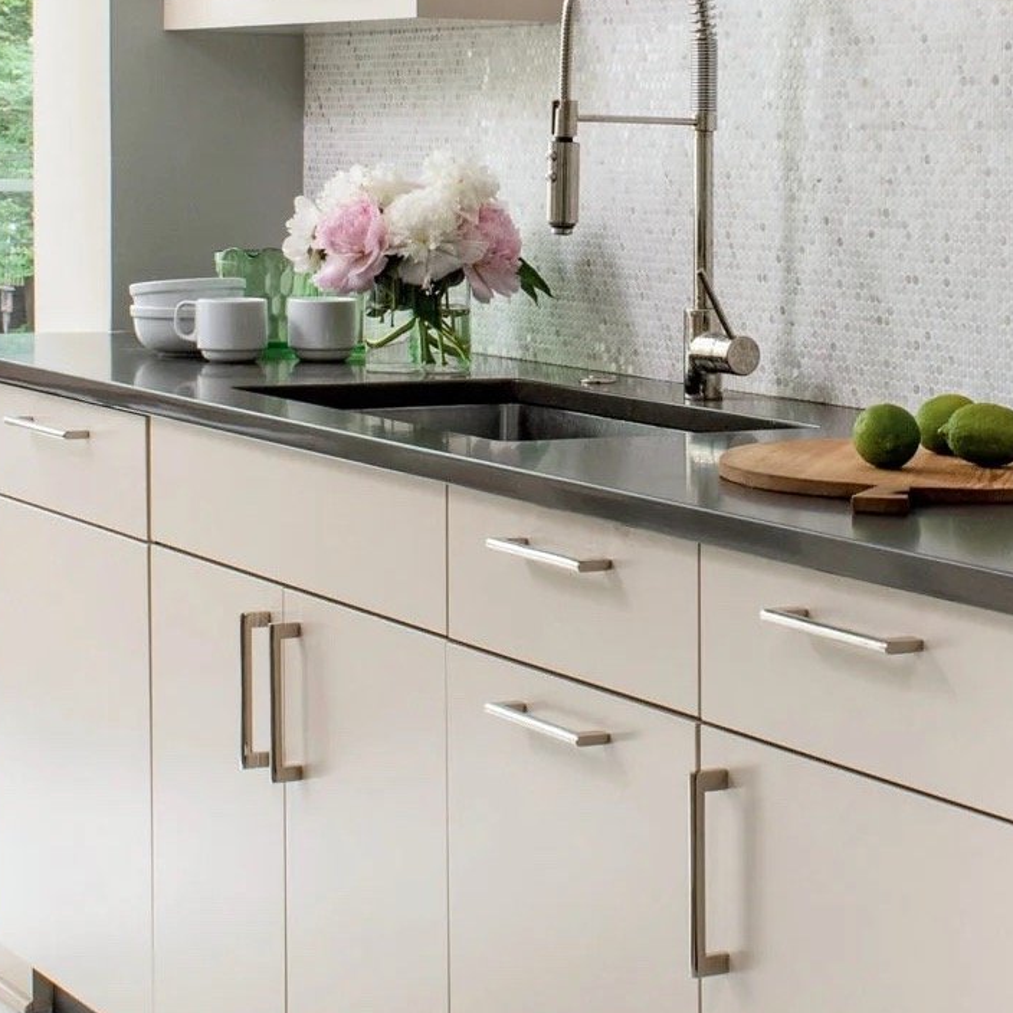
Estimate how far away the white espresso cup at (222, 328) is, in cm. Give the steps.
Edges: (176, 318), (268, 318)
Real size ≈ 11.7 cm
Size in the image = 268 − 176 = 92 px
Focal length ≈ 2680 px
Depth = focal length × real size / size in the image = 2680 × 11.7 / 92 = 340.8 cm
